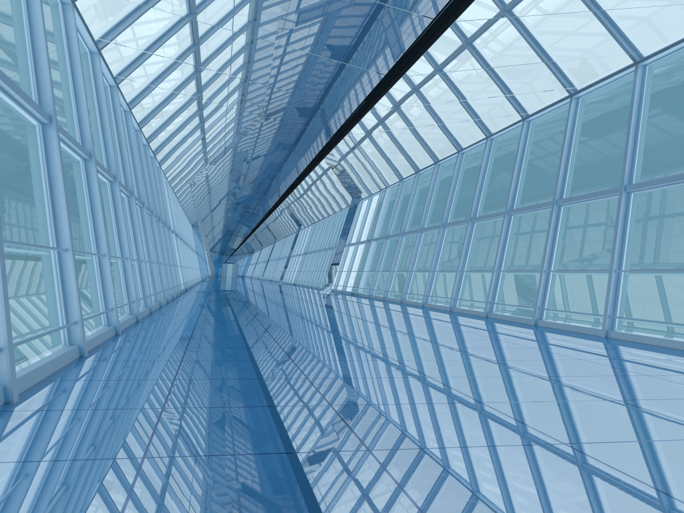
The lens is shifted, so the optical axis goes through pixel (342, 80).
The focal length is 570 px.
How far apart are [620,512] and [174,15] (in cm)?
723

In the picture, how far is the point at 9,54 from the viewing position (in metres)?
30.1

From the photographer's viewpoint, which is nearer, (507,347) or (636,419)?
(636,419)

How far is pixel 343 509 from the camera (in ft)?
6.47

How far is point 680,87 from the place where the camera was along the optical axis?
4714cm

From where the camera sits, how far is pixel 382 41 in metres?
7.25

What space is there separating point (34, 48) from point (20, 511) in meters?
5.02

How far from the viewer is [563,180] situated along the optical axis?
11261mm

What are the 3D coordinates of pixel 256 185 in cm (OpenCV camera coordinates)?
(-311, 381, 2048)

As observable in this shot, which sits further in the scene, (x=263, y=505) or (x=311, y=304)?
(x=311, y=304)

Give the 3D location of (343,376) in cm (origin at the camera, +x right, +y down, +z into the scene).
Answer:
(1, 239, 456)

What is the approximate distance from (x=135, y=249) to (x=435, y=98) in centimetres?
652

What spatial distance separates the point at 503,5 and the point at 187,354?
4878mm

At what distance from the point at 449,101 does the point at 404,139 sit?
3.30 meters

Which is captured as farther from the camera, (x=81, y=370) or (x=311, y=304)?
(x=311, y=304)

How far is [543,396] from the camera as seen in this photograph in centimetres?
398

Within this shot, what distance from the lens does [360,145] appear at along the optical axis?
13397 millimetres

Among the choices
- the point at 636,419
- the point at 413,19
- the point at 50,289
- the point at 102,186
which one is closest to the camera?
the point at 636,419

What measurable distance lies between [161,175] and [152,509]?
66.6ft

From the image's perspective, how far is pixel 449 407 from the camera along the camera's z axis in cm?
357

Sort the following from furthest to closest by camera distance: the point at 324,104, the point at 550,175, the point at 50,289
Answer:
the point at 550,175 > the point at 50,289 > the point at 324,104

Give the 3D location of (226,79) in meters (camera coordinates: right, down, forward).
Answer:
(-2.07, -0.01, 10.10)

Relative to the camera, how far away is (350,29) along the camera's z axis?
7.15m
